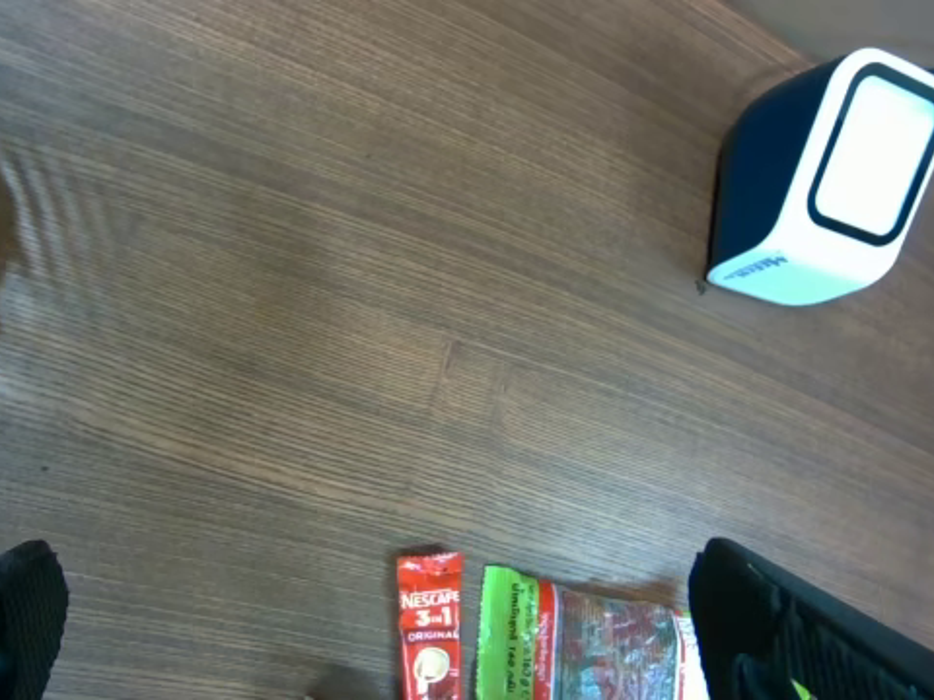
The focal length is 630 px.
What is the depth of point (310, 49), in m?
0.325
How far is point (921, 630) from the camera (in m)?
0.417
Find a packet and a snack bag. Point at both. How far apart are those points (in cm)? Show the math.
Packet: pixel (429, 574), depth ≈ 31.5 cm
Snack bag: pixel (576, 644), depth ≈ 33.7 cm
Difference across the image ≈ 9.3 cm
Depth difference = 33.7 − 31.5 = 2.2 cm
Straight-line distance = √(difference across the image² + depth difference²) = √(9.3² + 2.2²) = 9.6 cm
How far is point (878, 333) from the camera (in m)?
0.432
